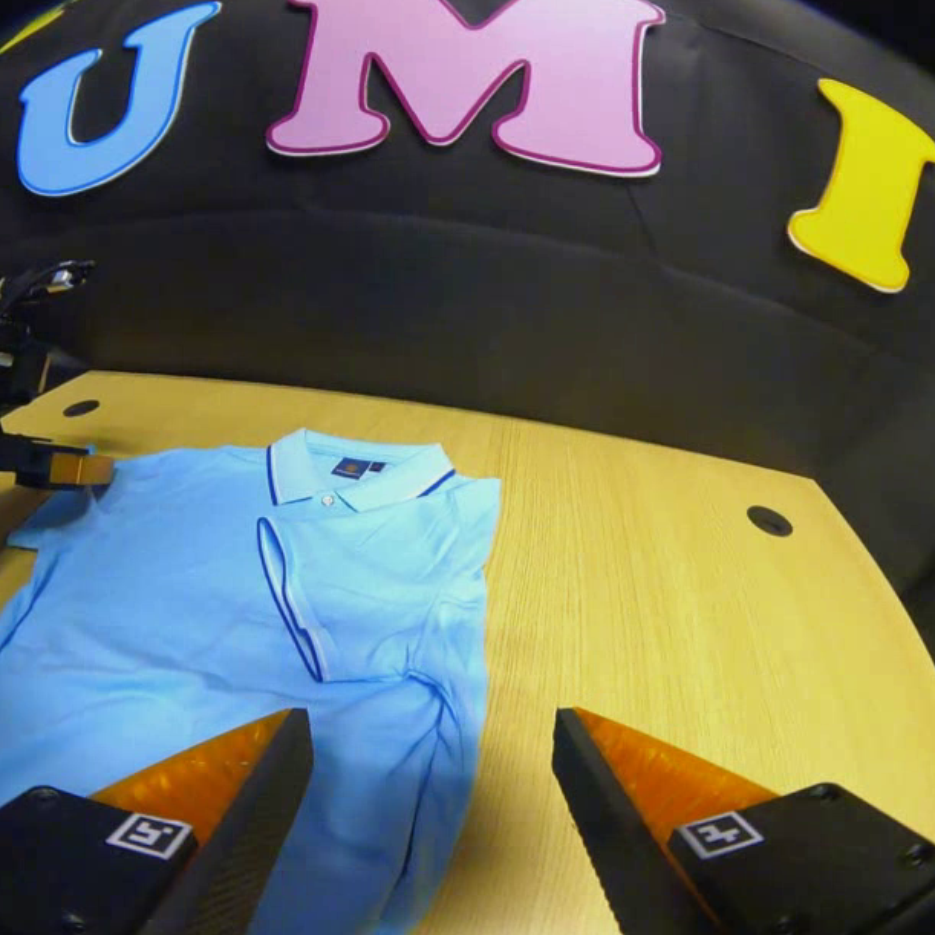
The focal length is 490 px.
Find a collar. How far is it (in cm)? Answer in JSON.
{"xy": [418, 470], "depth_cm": 43.9}
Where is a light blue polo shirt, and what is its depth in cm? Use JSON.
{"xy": [254, 585], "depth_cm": 31.7}
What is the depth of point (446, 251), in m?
0.41
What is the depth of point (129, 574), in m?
0.31
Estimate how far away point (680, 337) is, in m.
0.43
